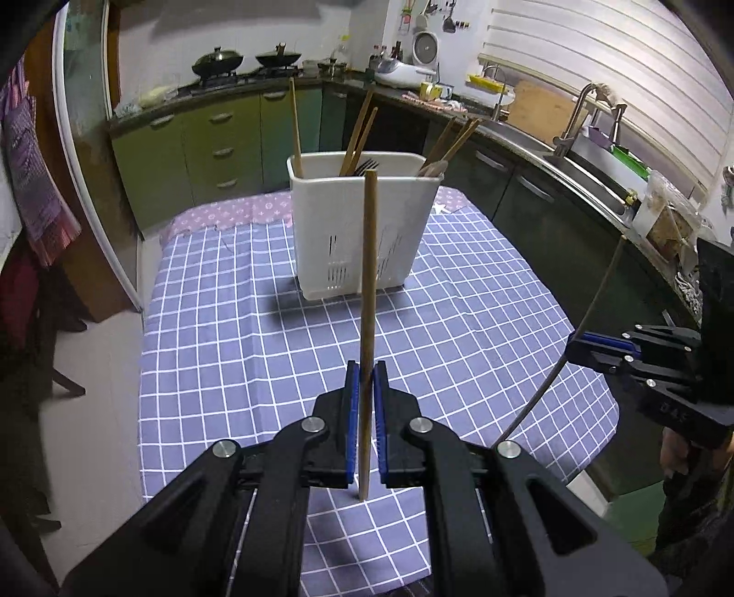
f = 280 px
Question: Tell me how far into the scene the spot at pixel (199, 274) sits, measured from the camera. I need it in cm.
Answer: 34.1 centimetres.

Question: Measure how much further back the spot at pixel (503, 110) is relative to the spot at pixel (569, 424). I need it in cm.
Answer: 77.3 centimetres.

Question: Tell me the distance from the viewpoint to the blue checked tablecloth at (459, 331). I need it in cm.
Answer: 33.2 centimetres.

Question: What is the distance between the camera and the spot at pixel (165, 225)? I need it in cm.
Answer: 143.3 centimetres.

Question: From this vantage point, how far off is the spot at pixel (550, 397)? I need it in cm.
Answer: 28.2 centimetres.

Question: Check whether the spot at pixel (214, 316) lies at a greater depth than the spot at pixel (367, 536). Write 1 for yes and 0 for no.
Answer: 1

